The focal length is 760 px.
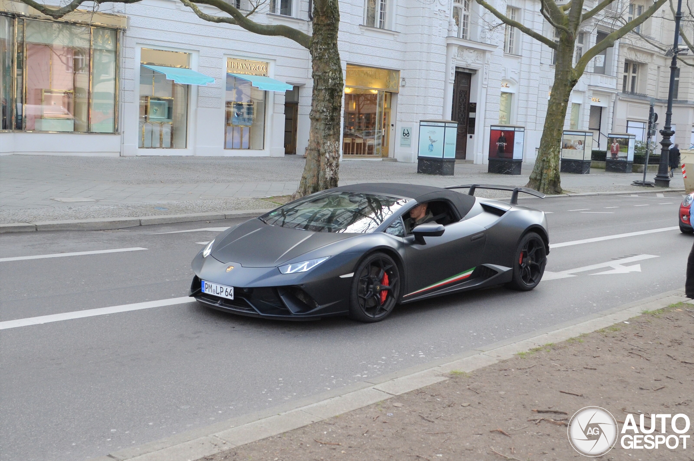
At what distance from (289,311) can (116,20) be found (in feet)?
65.7

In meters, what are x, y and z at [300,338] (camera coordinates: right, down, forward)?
(-0.38, 0.88, 6.21)

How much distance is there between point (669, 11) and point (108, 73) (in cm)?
4595

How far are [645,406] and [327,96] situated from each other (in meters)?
11.4

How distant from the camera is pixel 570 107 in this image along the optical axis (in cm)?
4488

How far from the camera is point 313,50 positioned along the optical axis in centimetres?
1505

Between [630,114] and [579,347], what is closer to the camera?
[579,347]

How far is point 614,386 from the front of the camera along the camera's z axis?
16.1 feet

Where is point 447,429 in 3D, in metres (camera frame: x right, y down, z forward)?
(0.54, 1.06, 4.07)

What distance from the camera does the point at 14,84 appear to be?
22.1m

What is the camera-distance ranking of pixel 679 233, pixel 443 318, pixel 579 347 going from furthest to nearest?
pixel 679 233, pixel 443 318, pixel 579 347

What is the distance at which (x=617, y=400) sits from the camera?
464 cm

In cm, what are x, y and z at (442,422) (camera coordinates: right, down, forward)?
(52, 105, 416)

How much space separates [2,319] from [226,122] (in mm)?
21820

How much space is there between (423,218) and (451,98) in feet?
92.2

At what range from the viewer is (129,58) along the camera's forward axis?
79.5 ft

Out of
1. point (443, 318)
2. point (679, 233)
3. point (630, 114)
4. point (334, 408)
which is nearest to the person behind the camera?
point (334, 408)

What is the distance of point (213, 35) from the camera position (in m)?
26.5

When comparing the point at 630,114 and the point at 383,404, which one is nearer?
the point at 383,404

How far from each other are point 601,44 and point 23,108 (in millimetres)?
17194

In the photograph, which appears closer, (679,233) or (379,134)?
(679,233)

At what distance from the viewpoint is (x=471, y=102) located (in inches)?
1433

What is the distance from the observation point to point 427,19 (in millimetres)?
32594
